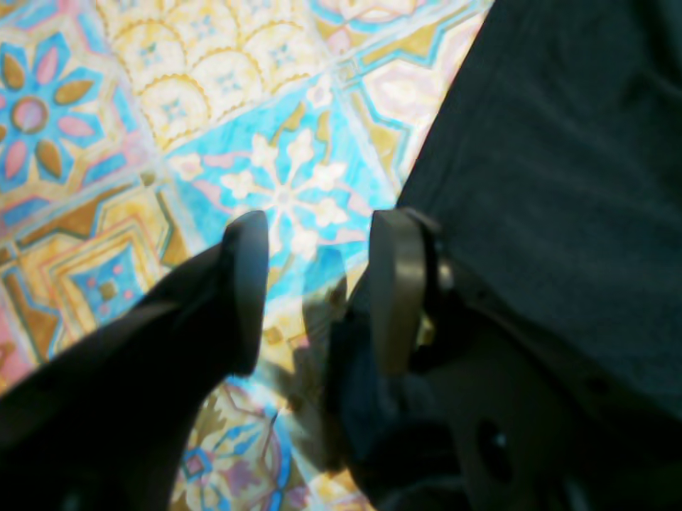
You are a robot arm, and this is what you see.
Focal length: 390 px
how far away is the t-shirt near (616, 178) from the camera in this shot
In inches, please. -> Depth: 7.3 inches.
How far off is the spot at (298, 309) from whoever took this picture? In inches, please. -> The spot at (298, 309) sits about 7.0 inches away.
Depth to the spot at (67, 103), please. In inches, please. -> It's roughly 7.0 inches from the lens.
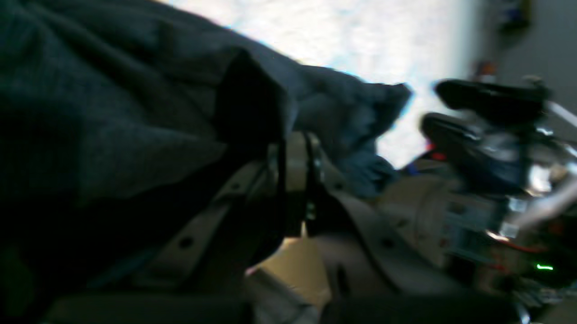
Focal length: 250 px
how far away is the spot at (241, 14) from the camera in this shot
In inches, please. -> Depth: 7.0 inches.
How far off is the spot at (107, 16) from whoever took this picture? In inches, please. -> The spot at (107, 16) sits about 4.6 inches away.
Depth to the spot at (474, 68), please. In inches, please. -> It's roughly 31.7 inches from the lens.
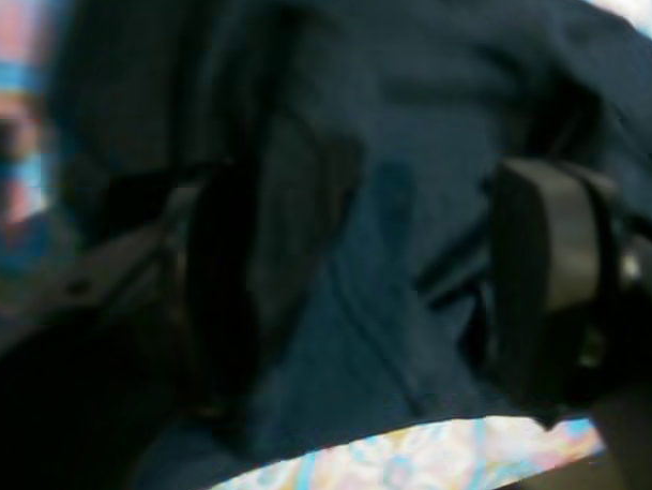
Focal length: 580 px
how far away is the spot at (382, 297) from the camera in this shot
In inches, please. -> Depth: 6.8 inches.
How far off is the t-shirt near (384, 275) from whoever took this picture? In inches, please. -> The t-shirt near (384, 275) sits about 6.8 inches away.
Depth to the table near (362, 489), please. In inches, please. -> It's roughly 8.7 inches from the lens.
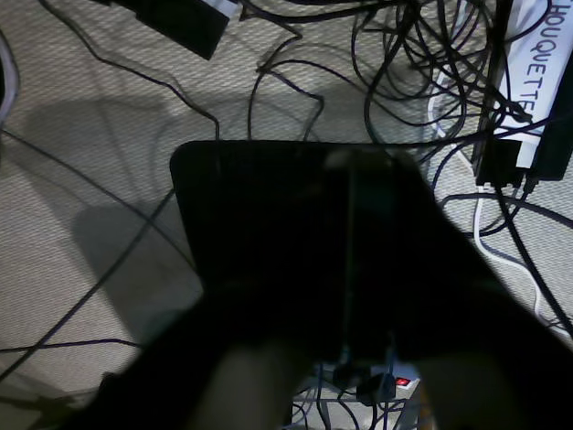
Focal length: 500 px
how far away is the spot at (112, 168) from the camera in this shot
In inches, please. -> Depth: 35.4 inches.
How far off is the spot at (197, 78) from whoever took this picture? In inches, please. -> The spot at (197, 78) sits about 29.7 inches away.
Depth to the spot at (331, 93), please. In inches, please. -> It's roughly 27.8 inches from the lens.
